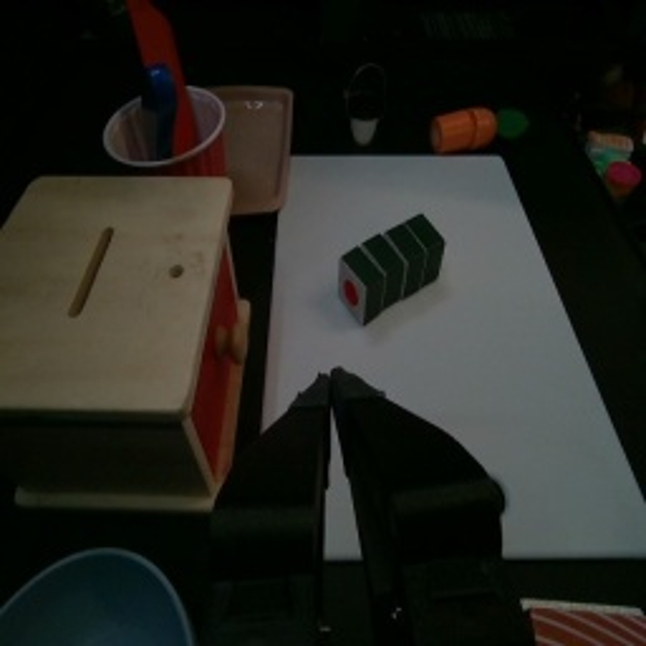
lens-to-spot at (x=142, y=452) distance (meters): 0.218
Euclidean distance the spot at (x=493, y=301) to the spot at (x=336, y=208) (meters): 0.180
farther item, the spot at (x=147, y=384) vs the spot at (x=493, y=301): spot at (x=493, y=301)
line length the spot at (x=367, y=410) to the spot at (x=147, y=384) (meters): 0.128
